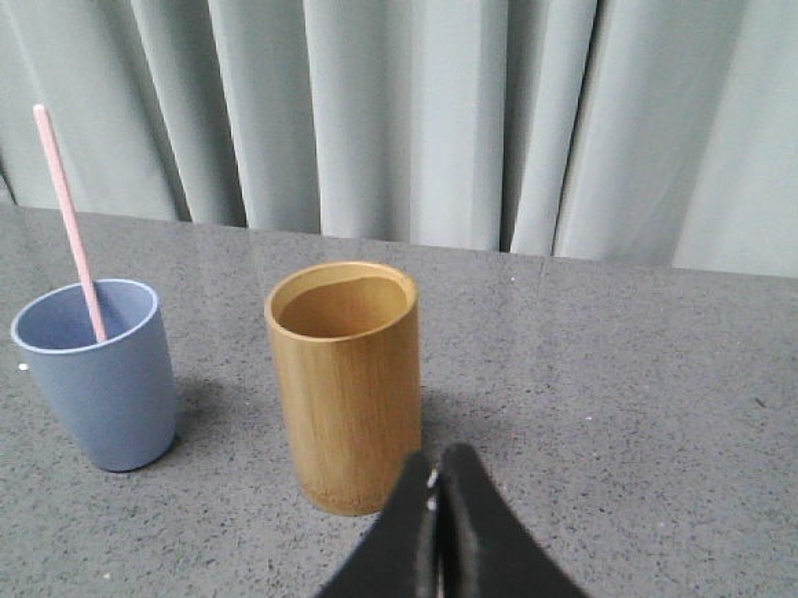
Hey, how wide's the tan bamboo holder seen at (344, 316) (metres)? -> 0.075 metres.
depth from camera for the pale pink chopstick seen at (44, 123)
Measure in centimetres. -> 39.6 centimetres.
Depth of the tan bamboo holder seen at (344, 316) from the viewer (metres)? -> 0.404 metres.
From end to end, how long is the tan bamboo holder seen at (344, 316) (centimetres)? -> 14.5 centimetres.
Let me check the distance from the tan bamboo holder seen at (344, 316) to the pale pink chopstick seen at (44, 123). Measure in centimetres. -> 20.6 centimetres.
